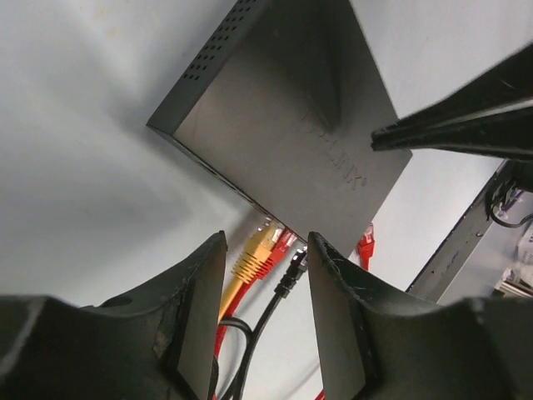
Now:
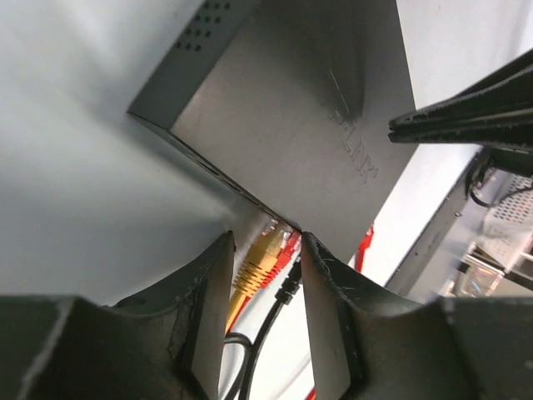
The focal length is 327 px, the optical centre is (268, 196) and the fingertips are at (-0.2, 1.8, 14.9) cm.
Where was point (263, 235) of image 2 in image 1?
[258, 230]
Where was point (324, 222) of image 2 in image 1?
[315, 223]
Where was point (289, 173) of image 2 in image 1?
[274, 175]
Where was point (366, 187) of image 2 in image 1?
[355, 194]
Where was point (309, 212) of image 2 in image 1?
[299, 213]
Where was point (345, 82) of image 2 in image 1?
[322, 100]
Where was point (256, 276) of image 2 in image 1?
[252, 264]
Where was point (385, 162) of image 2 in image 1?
[373, 171]
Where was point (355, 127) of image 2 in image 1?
[336, 139]
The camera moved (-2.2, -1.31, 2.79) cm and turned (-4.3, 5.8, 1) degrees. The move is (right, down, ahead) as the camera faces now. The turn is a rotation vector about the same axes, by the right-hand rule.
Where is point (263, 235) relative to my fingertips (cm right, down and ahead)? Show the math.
In image 1: (258, 230)
Lens distortion: small
With the camera's turn undone = (258, 230) rotated by (4.3, -5.8, -1) degrees = (225, 206)
Disparity in x = 225 - 263 = -38 px
Pixels from centre = 225 - 268 = -43 px
Depth = (focal length * move right - pixels from centre * move ahead) / disparity = (327 * (-2.2) - (-43) * 2.79) / (-38) = (-719.4 - (-119.97)) / (-38) = -599.43 / (-38) = 15.8 cm
Right of the camera = (x - centre x) * depth / focal length = (263 - 268) * 15.8 / 327 = -0.2 cm
Down from the camera = (y - centre y) * depth / focal length = (235 - 196) * 15.8 / 327 = 1.9 cm
Offset = (right, down, depth) - fingertips = (-0.2, 1.9, 15.8) - (-0.2, 1.8, 14.9) = (0.0, 0.1, 0.9) cm
Is that point where the fingertips would close? yes
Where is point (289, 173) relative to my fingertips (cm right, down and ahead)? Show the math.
In image 1: (274, 175)
Lens distortion: small
With the camera's turn undone = (274, 175) rotated by (4.3, -5.8, -1) degrees = (240, 150)
Disparity in x = 240 - 289 = -49 px
Pixels from centre = 240 - 268 = -28 px
Depth = (focal length * move right - pixels from centre * move ahead) / disparity = (327 * (-2.2) - (-28) * 2.79) / (-49) = (-719.4 - (-78.12)) / (-49) = -641.28 / (-49) = 13.1 cm
Right of the camera = (x - centre x) * depth / focal length = (289 - 268) * 13.1 / 327 = 0.8 cm
Down from the camera = (y - centre y) * depth / focal length = (173 - 196) * 13.1 / 327 = -0.9 cm
Offset = (right, down, depth) - fingertips = (0.8, -0.9, 13.1) - (-0.2, 1.8, 14.9) = (1.0, -2.7, -1.8) cm
Is that point where the fingertips would close? no
